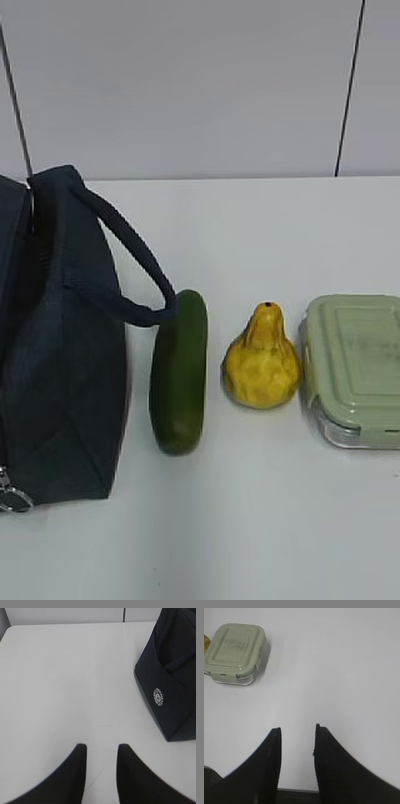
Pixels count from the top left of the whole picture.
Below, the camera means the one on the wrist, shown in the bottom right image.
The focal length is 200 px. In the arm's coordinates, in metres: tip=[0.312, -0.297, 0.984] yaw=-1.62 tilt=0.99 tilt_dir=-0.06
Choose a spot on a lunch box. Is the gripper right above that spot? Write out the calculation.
Lunch box: at (233, 652)
Where the gripper would land: (292, 792)
Gap right in the image ≈ -0.113 m
Gap up in the image ≈ 0.238 m
Image right, in the arm's axes = (cos(yaw), sin(yaw)) = (cos(-1.62), sin(-1.62)) = (-0.049, -0.999)
Image up, in the arm's axes = (-sin(yaw), cos(yaw)) = (0.999, -0.049)
Move = gap right × image right + gap up × image up = -0.113 × (-0.049, -0.999) + 0.238 × (0.999, -0.049) = (0.243, 0.101) m
New position = tip + move = (0.312, -0.297) + (0.243, 0.101) = (0.555, -0.196) m
Distance to move = √(0.243² + 0.101²) = 0.263 m
Lined up (within 0.02 m)? 0.263 ≥ 0.02, so no
